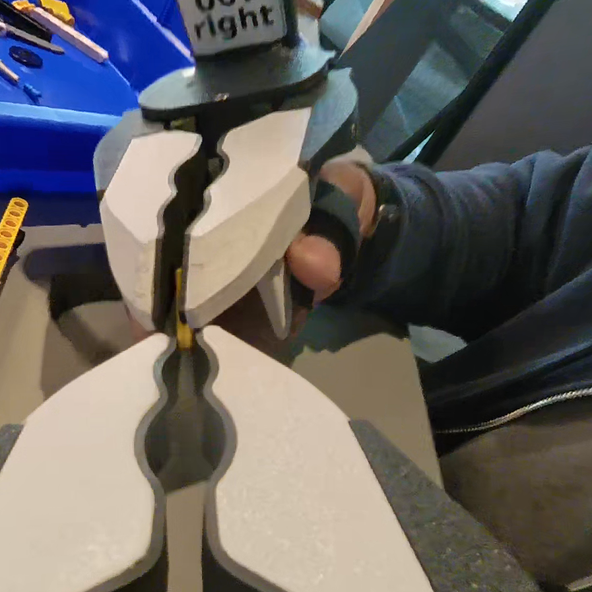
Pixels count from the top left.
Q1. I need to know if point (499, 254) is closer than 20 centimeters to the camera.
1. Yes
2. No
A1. 2.

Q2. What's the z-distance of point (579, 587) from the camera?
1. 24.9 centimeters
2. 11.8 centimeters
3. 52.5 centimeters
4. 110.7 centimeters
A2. 1.

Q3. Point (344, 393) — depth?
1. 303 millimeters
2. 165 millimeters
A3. 1.

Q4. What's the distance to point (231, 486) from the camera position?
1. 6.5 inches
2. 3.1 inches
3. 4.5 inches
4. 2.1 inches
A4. 2.

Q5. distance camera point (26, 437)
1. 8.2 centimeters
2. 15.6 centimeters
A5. 1.

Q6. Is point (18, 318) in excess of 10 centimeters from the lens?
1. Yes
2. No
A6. 1.

